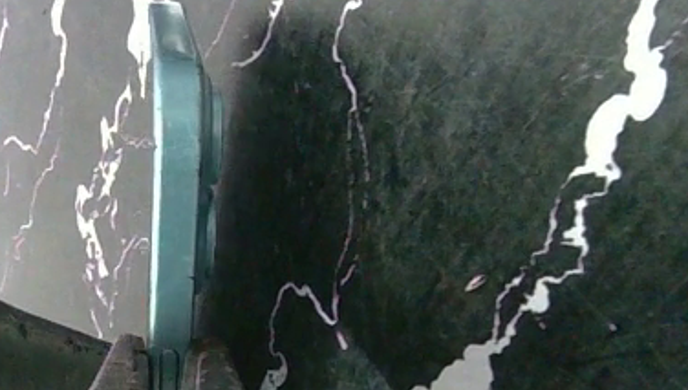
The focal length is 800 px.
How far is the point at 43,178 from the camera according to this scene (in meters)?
0.27

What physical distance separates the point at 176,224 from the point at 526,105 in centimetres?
5.6

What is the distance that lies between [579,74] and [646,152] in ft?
0.05

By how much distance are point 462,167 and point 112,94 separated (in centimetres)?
12.6

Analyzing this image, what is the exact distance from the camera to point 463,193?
136 millimetres

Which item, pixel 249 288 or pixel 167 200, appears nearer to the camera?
pixel 167 200

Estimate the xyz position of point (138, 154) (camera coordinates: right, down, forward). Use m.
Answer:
(-0.057, -0.011, 0.217)

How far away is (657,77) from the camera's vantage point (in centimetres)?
11.1

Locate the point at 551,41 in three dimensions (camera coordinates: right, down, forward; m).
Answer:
(0.029, -0.022, 0.122)

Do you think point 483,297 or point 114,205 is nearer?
point 483,297

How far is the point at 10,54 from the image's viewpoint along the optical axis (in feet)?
0.92

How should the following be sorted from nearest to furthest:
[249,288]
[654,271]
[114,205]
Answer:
[654,271] < [249,288] < [114,205]

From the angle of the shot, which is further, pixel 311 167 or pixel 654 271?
pixel 311 167

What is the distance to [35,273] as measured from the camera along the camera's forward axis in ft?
0.94

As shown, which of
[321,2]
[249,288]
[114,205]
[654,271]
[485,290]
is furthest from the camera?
[114,205]

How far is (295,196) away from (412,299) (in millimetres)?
36

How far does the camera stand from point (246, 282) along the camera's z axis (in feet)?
0.61

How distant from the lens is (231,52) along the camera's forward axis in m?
0.18

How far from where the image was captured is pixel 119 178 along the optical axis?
227 mm

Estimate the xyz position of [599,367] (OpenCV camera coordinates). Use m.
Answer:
(0.036, 0.025, 0.121)

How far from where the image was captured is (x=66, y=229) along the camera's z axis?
0.26 meters

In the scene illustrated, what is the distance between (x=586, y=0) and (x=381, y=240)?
5.5 centimetres

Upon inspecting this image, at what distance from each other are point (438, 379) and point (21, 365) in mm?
113
